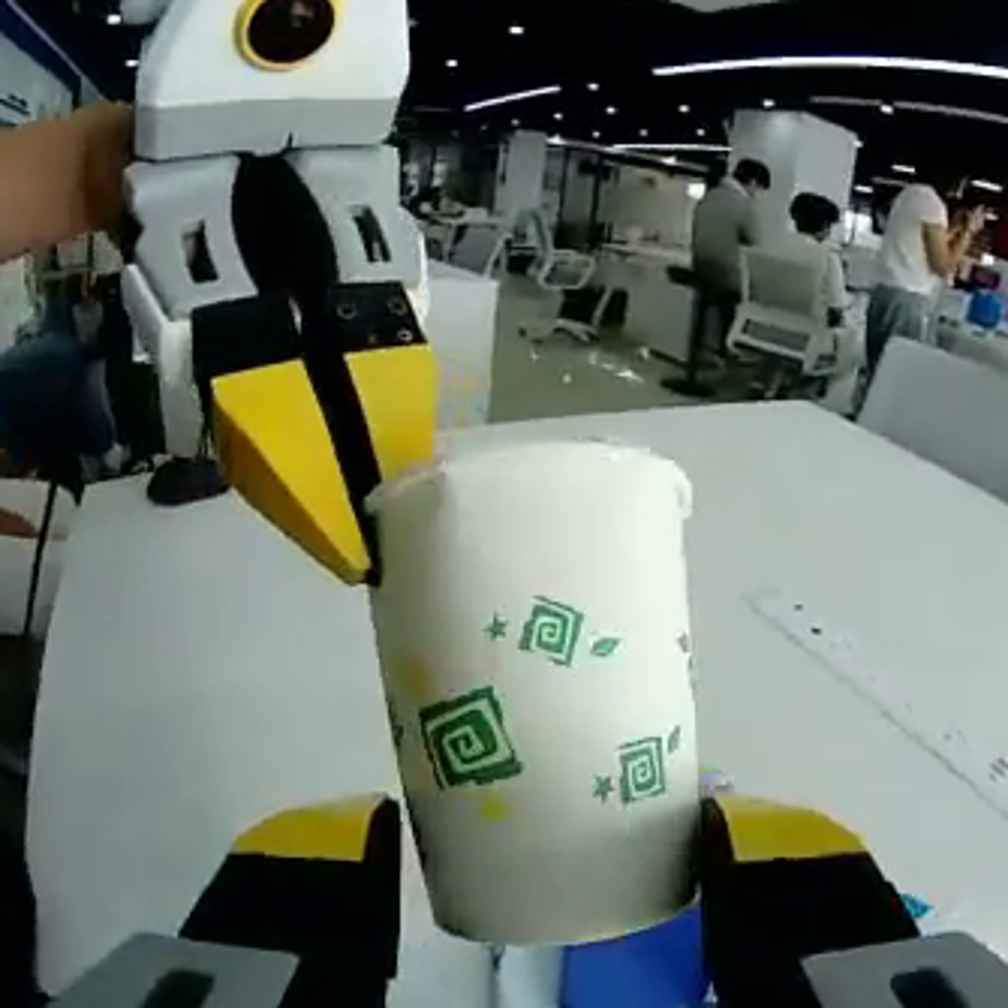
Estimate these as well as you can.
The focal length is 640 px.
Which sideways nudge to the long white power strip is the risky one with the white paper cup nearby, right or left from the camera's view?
left
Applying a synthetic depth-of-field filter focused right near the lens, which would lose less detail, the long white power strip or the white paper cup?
the white paper cup
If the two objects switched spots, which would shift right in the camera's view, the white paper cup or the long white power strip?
the white paper cup
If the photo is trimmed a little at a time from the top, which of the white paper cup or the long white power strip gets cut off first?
the white paper cup
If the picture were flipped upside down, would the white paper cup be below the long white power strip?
yes
